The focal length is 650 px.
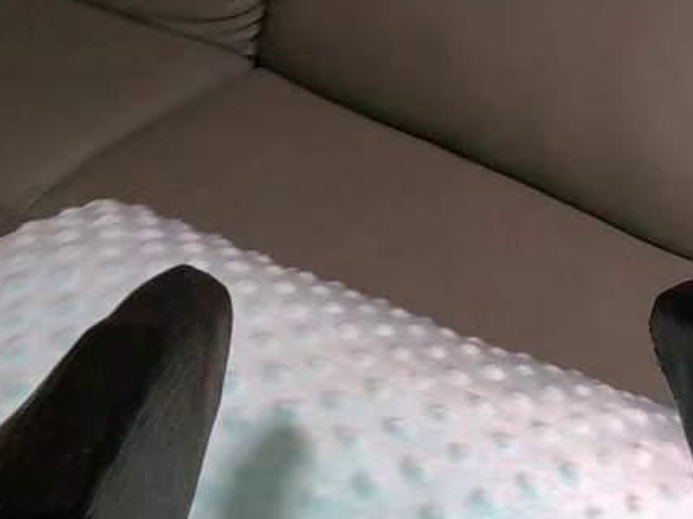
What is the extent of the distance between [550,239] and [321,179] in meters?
0.206

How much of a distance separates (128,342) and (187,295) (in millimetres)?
16

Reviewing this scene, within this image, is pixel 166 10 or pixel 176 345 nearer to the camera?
pixel 176 345

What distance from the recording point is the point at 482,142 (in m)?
0.608

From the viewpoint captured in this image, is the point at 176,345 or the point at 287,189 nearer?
the point at 176,345

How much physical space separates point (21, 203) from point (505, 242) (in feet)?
1.286

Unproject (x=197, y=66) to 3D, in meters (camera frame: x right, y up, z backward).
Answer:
(-0.173, 0.226, -0.788)

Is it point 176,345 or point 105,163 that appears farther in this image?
point 105,163

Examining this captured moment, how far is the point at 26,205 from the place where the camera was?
21.32 inches

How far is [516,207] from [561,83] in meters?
0.114

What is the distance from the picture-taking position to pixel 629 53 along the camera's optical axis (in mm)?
540

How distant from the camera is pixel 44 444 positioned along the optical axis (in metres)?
0.063

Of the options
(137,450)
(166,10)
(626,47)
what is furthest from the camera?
(166,10)

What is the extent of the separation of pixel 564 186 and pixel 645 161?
0.234ft

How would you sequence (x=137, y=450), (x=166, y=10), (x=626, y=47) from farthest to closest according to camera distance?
1. (x=166, y=10)
2. (x=626, y=47)
3. (x=137, y=450)

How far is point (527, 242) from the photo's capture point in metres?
0.553

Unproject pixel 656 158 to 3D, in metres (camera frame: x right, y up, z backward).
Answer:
(0.267, 0.087, -0.550)

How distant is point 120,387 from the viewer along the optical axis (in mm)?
69

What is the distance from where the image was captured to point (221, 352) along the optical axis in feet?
0.334

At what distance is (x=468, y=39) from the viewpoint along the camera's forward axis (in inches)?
23.04

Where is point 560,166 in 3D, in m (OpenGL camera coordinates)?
(0.193, 0.084, -0.583)

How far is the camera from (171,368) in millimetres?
77
